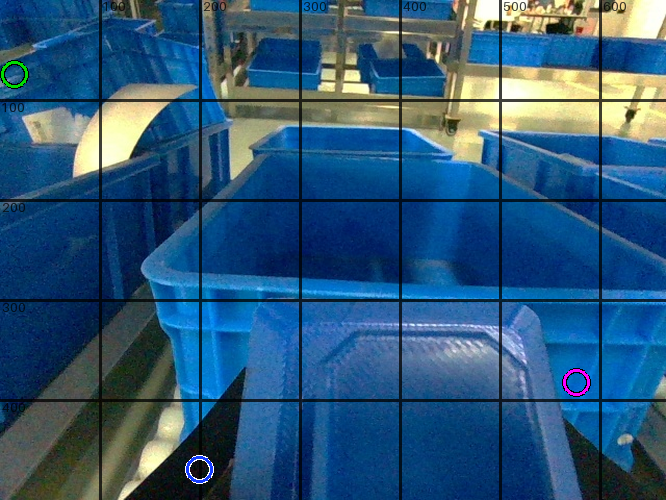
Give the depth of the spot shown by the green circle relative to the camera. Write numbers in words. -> Fifty-seven centimetres.
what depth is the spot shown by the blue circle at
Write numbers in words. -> Six centimetres.
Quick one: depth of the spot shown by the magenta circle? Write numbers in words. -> Twenty-four centimetres.
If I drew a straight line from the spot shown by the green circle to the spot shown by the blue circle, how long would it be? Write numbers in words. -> Seventy-three centimetres.
